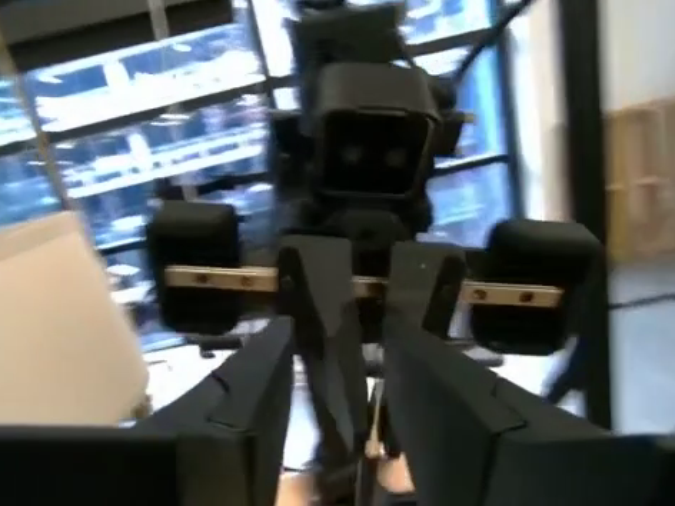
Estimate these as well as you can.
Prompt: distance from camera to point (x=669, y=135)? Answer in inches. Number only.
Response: 127.1

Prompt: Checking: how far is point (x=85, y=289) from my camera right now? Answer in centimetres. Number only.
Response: 44.6

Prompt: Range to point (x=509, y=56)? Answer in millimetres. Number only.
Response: 3148

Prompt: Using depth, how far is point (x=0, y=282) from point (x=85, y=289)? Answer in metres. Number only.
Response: 0.079

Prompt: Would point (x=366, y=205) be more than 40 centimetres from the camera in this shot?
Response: no

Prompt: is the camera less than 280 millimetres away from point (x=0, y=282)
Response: no

